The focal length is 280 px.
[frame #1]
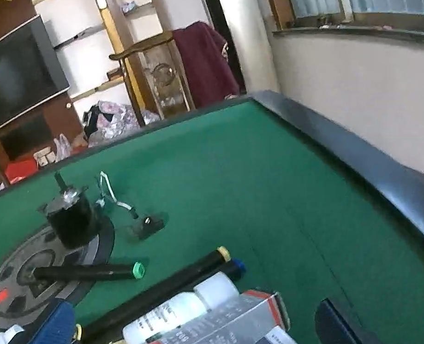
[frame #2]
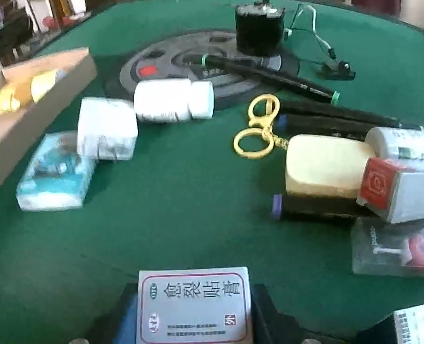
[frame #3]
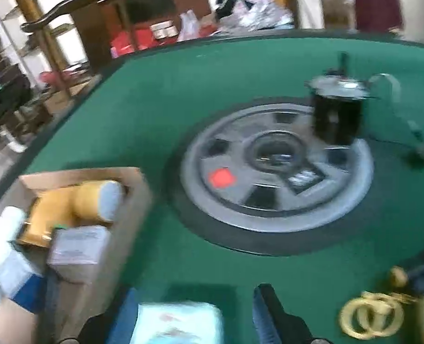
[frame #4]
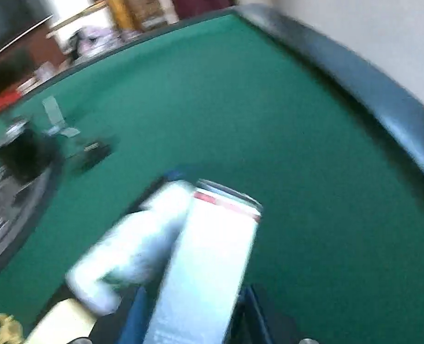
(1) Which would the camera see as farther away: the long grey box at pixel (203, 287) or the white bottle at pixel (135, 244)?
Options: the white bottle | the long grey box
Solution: the white bottle
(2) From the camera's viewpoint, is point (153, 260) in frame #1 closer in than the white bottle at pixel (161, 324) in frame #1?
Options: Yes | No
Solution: No
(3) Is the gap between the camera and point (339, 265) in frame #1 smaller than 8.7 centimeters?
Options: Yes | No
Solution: No
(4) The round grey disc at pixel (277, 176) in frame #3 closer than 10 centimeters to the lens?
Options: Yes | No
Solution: No
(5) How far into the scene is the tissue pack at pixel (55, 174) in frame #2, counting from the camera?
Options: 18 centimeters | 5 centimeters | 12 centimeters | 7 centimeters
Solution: 18 centimeters
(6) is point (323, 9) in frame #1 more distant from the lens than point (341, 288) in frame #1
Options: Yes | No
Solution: Yes
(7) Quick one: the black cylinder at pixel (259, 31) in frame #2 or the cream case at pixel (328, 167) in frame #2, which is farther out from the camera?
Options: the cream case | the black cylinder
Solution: the black cylinder
